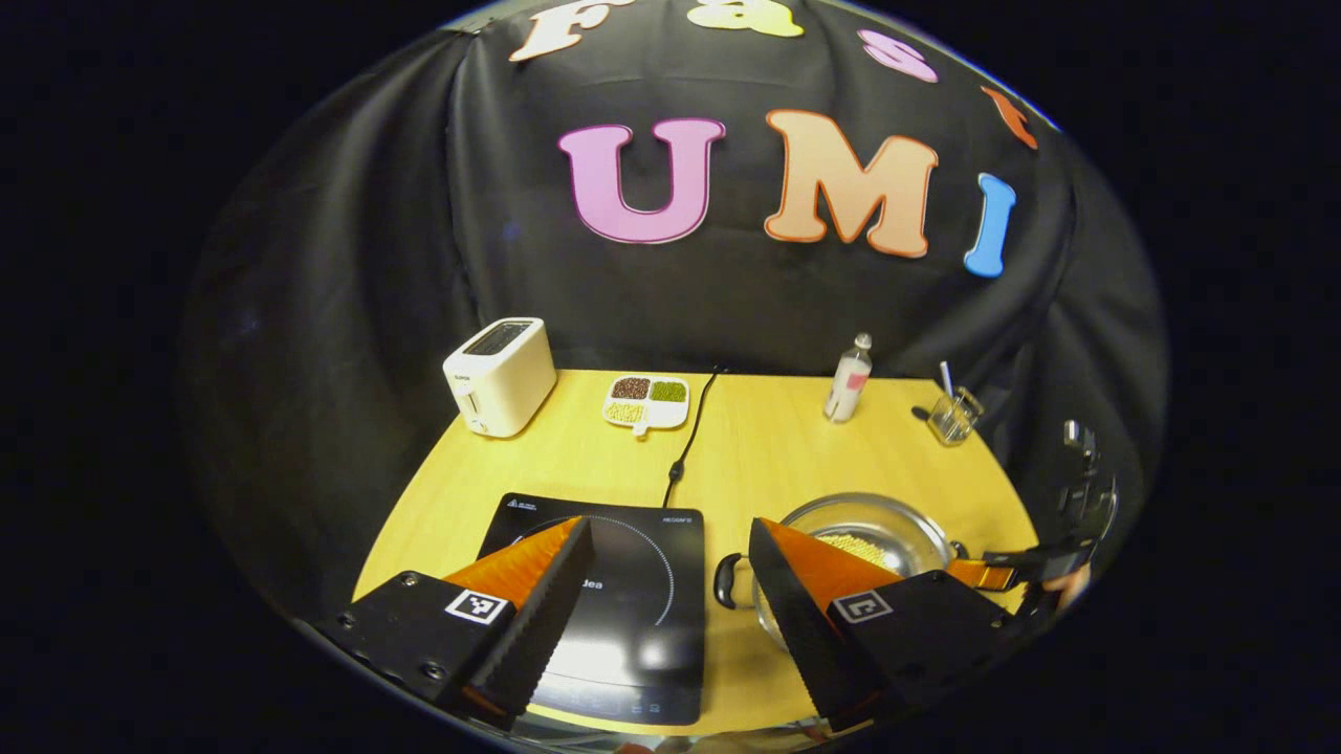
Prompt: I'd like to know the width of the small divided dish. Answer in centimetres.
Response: Just about 16.0cm.

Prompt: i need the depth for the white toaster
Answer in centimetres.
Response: It's about 49.0cm away.

